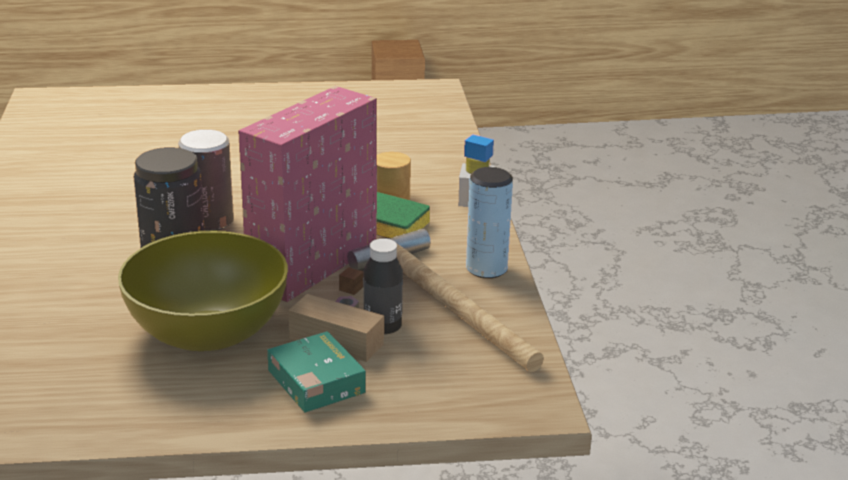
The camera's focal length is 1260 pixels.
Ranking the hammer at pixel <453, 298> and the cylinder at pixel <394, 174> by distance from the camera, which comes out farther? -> The more distant is the cylinder.
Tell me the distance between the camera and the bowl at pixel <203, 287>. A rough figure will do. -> It's roughly 1.5 m from the lens.
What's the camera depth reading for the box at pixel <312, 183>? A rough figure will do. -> It's roughly 1.5 m from the lens.
